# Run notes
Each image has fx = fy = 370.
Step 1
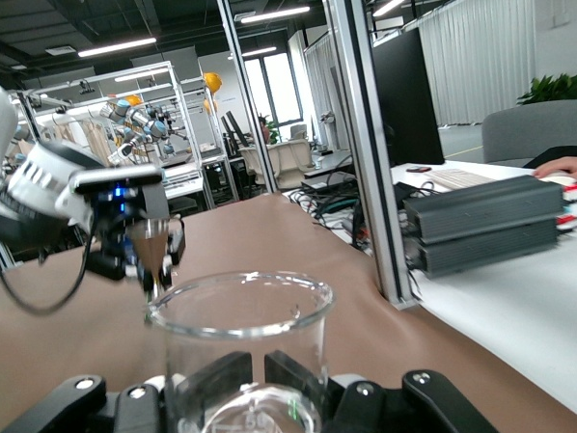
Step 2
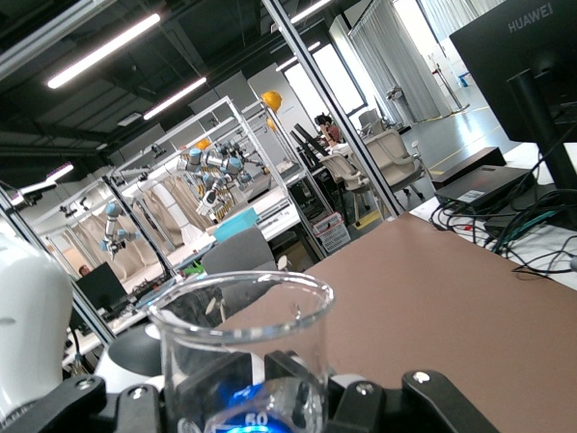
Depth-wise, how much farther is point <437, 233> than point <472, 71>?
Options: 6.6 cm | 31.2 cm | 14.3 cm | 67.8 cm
14.3 cm
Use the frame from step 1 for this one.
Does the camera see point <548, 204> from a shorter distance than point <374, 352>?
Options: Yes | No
No
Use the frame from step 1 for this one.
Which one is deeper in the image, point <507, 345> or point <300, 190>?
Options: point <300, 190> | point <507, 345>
point <300, 190>
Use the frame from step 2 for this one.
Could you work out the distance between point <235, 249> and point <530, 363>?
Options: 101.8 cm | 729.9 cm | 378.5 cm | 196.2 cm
196.2 cm
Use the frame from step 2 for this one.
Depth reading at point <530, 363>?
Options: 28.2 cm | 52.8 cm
52.8 cm
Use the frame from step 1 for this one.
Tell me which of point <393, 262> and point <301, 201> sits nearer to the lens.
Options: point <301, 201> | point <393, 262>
point <393, 262>
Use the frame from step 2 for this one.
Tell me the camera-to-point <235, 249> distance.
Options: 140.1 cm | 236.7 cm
236.7 cm
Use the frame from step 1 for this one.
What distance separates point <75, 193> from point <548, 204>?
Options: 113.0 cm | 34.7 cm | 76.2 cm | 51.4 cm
76.2 cm
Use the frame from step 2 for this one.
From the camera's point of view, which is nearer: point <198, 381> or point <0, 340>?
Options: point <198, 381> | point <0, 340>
point <198, 381>
